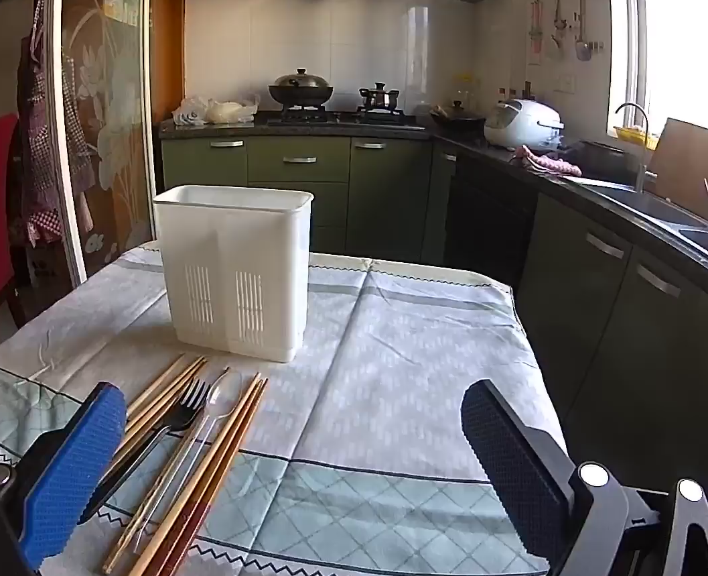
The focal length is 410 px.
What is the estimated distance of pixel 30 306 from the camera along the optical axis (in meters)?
1.67

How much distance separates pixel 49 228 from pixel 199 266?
49.61 inches

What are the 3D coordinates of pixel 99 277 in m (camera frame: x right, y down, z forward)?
(-0.378, -0.014, 0.535)

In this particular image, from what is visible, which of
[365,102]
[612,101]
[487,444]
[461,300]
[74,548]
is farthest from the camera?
[365,102]

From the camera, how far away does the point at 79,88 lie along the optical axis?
89.6cm

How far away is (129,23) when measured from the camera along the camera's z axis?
3.924 feet

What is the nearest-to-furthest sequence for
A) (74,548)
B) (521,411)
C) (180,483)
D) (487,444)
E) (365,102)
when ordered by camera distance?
1. (487,444)
2. (74,548)
3. (180,483)
4. (521,411)
5. (365,102)

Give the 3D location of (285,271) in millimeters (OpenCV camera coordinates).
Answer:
(-60, -14, 358)

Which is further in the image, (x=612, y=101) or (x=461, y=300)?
(x=612, y=101)

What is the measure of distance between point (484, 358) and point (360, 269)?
9.85 inches

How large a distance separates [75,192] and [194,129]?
0.87 metres

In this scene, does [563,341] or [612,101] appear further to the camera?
[612,101]

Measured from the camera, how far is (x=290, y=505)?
0.26 meters

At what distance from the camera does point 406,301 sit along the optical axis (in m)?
0.54

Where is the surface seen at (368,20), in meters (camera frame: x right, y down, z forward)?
(0.140, -1.545, 2.050)

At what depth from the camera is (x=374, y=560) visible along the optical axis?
0.745 feet

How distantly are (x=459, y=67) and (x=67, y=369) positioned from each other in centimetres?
258.3

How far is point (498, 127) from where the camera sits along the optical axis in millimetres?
1542

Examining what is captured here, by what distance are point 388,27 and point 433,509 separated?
97.87 inches

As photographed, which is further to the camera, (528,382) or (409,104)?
(409,104)

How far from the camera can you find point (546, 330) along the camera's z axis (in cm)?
109.2

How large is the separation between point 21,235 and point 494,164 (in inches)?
78.57

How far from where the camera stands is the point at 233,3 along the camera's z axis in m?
1.87
